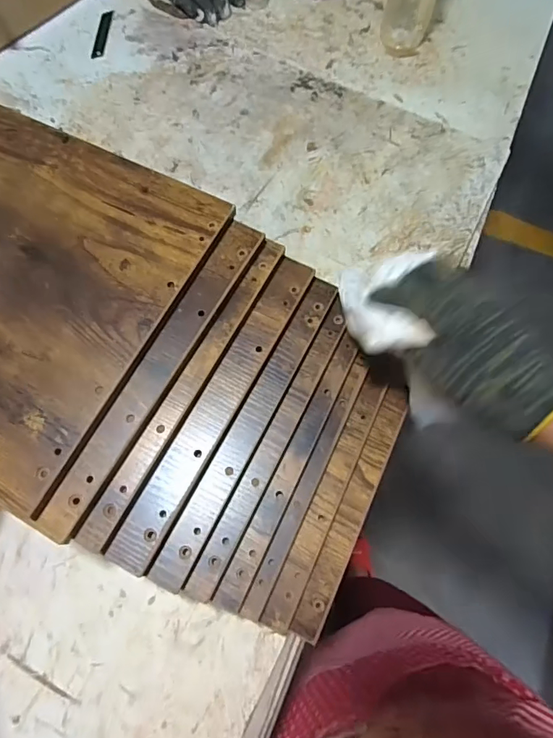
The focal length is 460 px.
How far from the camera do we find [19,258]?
1.147ft

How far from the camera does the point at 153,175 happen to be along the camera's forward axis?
385 mm

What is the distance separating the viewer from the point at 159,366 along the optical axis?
336mm

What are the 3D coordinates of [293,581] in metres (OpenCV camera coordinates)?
(0.013, 0.169, 0.373)

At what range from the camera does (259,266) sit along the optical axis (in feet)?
1.267

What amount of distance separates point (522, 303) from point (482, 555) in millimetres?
769

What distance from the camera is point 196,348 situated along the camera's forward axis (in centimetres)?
35.6

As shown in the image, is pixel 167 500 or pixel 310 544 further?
pixel 310 544

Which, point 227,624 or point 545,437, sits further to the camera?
point 227,624

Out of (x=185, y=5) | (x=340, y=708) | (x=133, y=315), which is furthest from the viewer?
(x=185, y=5)

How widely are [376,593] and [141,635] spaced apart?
2.447ft

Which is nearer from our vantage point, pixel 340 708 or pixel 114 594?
pixel 114 594

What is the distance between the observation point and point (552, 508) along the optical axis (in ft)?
4.088

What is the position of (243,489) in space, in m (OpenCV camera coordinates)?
(-0.026, 0.093, 0.359)

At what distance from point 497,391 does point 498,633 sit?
1269mm

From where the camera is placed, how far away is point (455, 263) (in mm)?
522

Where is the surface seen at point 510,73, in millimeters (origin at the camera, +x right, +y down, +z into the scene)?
(335, -425, 658)

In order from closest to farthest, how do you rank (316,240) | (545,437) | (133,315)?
(545,437)
(133,315)
(316,240)

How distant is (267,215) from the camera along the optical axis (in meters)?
0.526

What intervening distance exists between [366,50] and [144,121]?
0.347 m

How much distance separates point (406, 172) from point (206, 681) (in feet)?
1.857

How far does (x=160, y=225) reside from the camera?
1.200 feet

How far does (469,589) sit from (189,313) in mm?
1337
